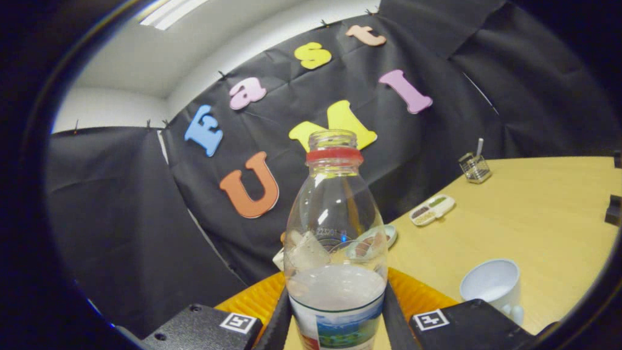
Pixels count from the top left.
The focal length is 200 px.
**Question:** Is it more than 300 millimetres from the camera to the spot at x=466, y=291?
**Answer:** no

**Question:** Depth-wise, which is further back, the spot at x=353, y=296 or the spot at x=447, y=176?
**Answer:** the spot at x=447, y=176

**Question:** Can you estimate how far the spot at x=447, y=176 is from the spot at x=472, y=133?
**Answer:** around 317 millimetres

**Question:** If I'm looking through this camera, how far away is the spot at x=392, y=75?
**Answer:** around 858 millimetres

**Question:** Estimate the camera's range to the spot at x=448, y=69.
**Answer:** around 779 millimetres

